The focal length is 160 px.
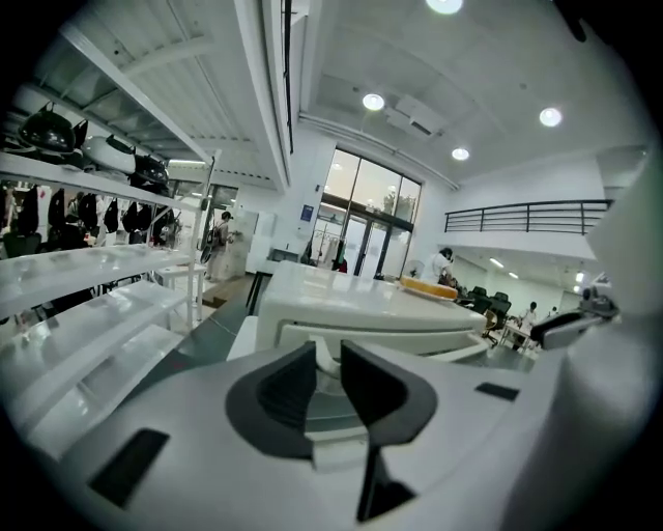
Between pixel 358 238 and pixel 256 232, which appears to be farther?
pixel 358 238

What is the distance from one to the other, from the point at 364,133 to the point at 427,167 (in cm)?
250.9

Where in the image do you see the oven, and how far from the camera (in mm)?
[352, 306], 158 mm

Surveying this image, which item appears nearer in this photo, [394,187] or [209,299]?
[209,299]

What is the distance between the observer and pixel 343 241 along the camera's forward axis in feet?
14.974

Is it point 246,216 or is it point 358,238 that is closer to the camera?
point 246,216

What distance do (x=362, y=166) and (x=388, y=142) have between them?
118.4cm

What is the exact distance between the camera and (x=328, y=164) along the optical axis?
4240 millimetres

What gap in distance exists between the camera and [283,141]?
2.119m

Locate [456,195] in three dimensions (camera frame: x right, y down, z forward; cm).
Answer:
(500.8, -276.3, 486.1)

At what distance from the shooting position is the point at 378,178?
4815 millimetres

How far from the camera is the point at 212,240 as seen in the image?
291.4 centimetres

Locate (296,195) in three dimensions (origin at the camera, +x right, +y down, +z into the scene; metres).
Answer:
(-0.941, -2.006, 4.206)

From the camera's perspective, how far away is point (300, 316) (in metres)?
0.138

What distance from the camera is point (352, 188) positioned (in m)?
4.691

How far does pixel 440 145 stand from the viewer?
372.0cm

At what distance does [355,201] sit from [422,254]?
10.273 feet

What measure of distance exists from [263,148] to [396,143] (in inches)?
172.49
